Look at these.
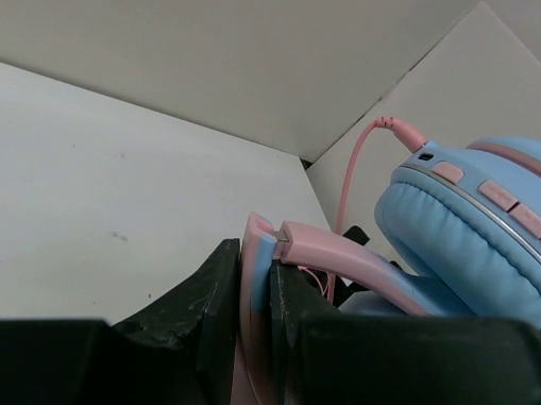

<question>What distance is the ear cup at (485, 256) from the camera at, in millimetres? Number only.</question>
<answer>107</answer>
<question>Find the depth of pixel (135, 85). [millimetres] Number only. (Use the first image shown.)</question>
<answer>787</answer>
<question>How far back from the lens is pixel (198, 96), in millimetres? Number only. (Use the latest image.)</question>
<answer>856</answer>
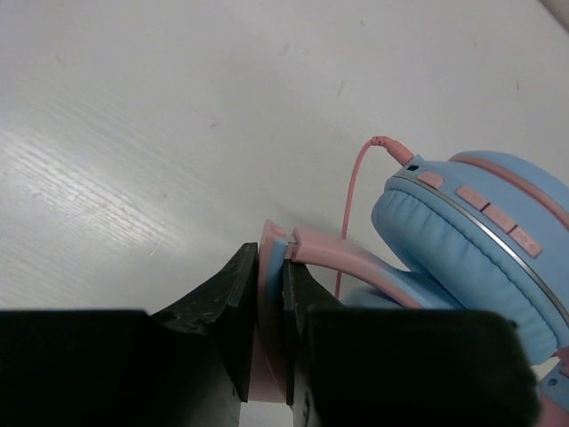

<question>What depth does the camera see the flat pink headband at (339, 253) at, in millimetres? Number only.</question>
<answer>121</answer>
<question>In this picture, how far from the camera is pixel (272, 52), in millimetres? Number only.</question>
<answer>314</answer>
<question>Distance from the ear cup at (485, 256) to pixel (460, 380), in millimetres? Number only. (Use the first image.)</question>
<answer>87</answer>
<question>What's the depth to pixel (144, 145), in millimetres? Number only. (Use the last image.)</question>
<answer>264</answer>
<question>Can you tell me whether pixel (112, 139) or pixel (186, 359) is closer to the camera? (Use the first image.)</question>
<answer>pixel (186, 359)</answer>
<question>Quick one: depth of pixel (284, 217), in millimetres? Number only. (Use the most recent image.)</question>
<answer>301</answer>
